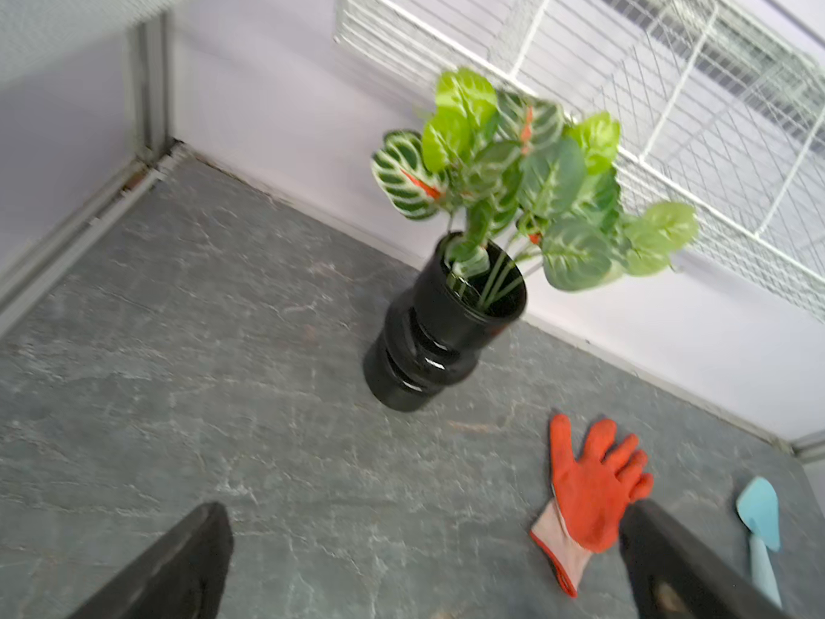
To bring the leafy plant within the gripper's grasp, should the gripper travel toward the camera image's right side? yes
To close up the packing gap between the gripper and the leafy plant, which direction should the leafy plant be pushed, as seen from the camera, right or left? left
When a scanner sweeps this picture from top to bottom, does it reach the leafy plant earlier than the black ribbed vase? yes
